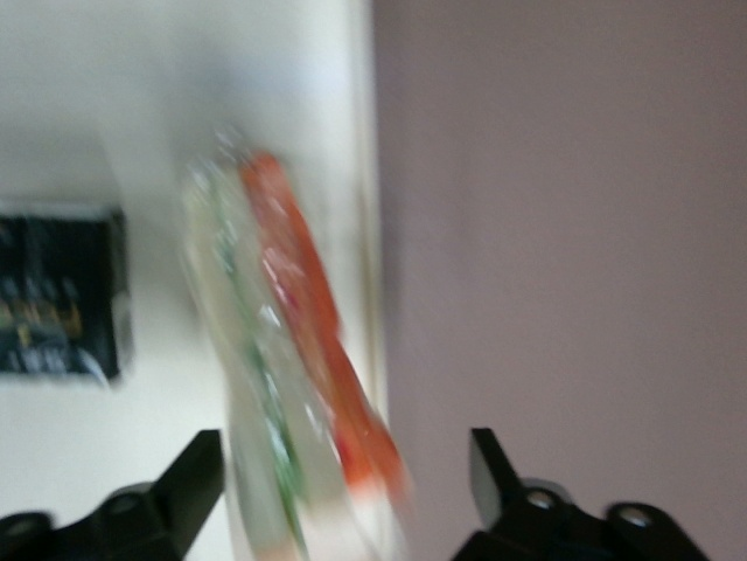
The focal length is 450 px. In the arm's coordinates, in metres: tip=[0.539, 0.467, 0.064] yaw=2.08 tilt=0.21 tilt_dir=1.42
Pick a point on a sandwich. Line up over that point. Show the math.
Sandwich: at (298, 386)
Going straight down, the gripper lands at: (347, 420)
Gap right in the image ~ -0.017 m
Gap up in the image ~ 0.014 m
Image right, in the arm's axes = (cos(yaw), sin(yaw)) = (cos(2.08), sin(2.08)) = (-0.487, 0.873)
Image up, in the arm's axes = (-sin(yaw), cos(yaw)) = (-0.873, -0.487)
Move = gap right * image right + gap up * image up = -0.017 * (-0.487, 0.873) + 0.014 * (-0.873, -0.487) = (-0.004, -0.022) m
Goal = tip + move = (0.539, 0.467) + (-0.004, -0.022) = (0.535, 0.445) m
Length of the move = sqrt((-0.004)**2 + (-0.022)**2) = 0.022 m
Already lined up (within 0.02 m)? 0.022 >= 0.02, so no
